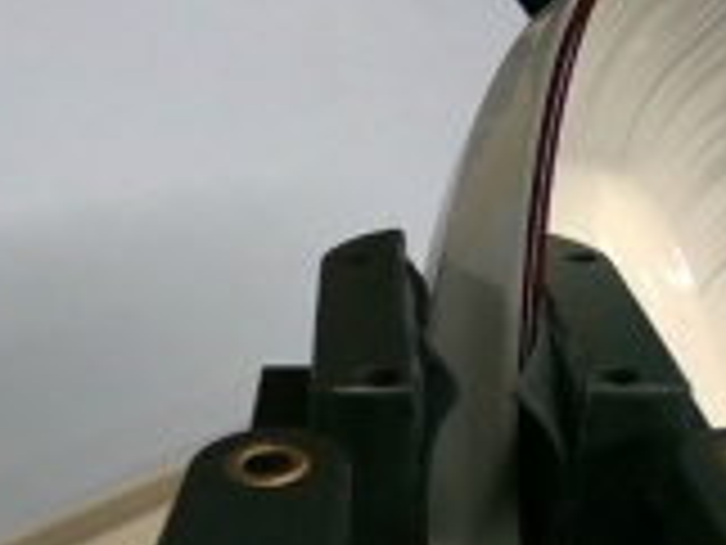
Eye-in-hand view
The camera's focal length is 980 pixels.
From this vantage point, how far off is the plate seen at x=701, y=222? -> around 215 mm
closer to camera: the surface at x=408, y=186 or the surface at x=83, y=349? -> the surface at x=83, y=349
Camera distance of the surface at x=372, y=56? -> around 490 mm
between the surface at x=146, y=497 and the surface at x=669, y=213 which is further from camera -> the surface at x=146, y=497
